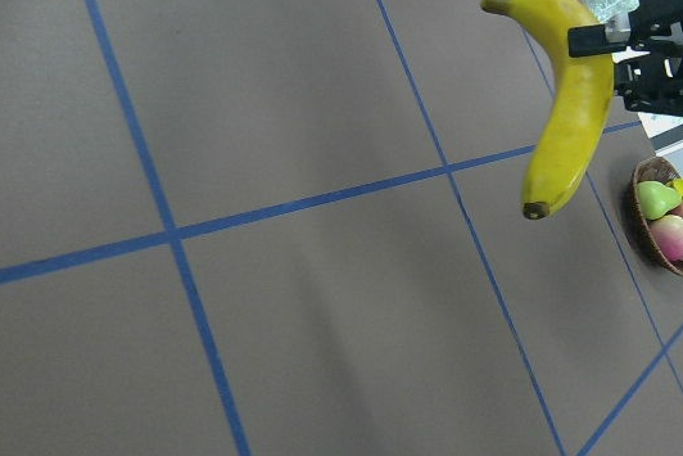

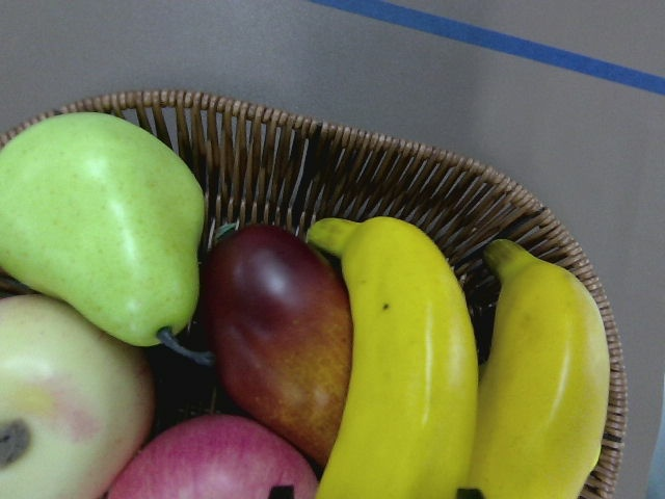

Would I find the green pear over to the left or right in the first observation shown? Right.
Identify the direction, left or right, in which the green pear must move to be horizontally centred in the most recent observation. Right.
